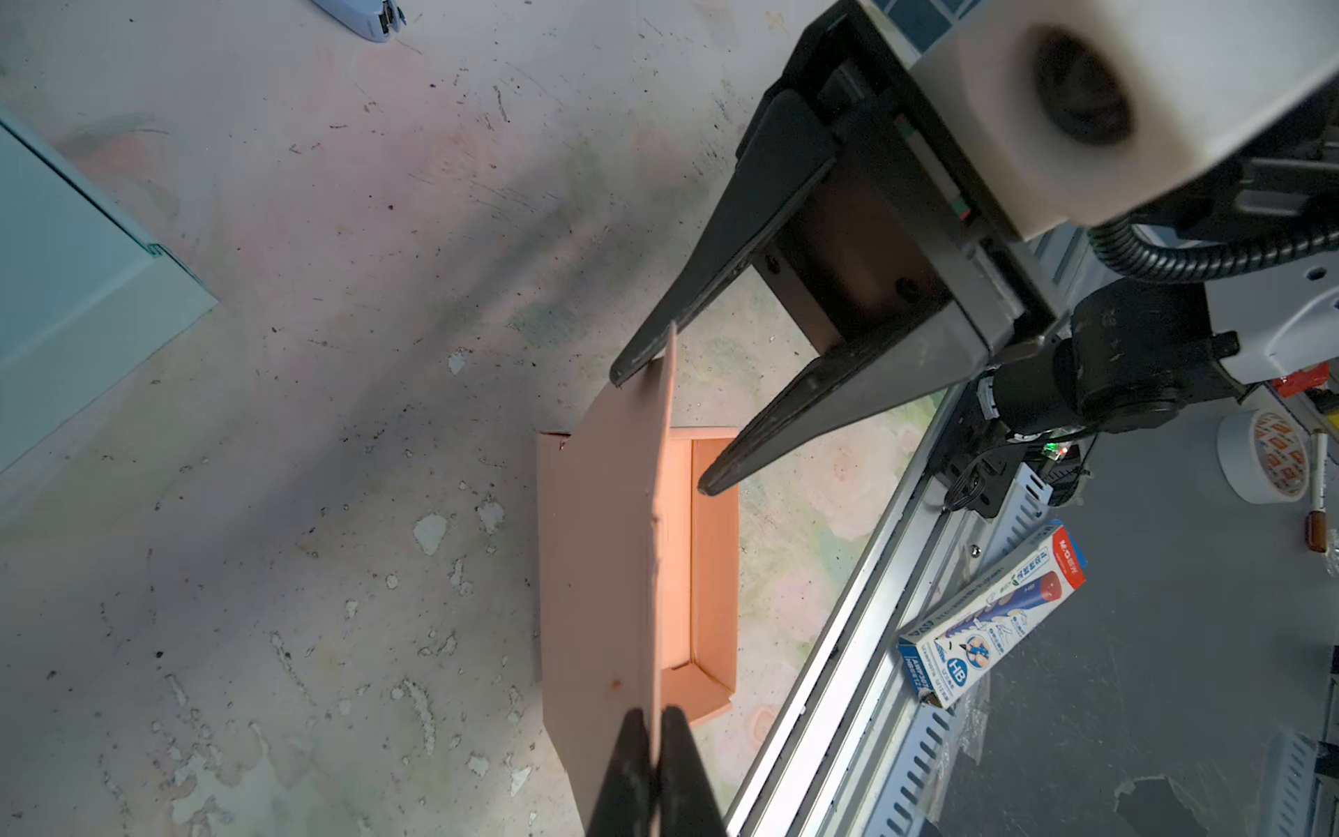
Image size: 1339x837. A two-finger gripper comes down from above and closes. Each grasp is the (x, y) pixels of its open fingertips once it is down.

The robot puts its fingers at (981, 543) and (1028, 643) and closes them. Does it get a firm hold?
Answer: Yes

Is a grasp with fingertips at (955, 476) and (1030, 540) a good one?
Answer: No

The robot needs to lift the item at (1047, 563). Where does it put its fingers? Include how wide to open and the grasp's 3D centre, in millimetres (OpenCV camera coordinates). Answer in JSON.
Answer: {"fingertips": [[978, 547], [1023, 645]], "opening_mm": 81, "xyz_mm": [285, 106, 382]}

